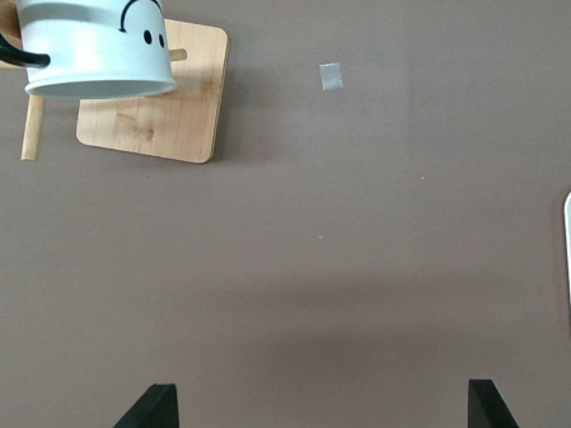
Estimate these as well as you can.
Tell me whether the hand should shift up or down, as the wrist camera sees it, to point at the cup at (94,36).

Up.

How far ahead, along the approach direction, is the cup at (94,36) from the gripper fingers?

14.4 centimeters.

Give the horizontal offset in the image from the fingertips to the cup at (94,36).

14.8 centimeters to the left.

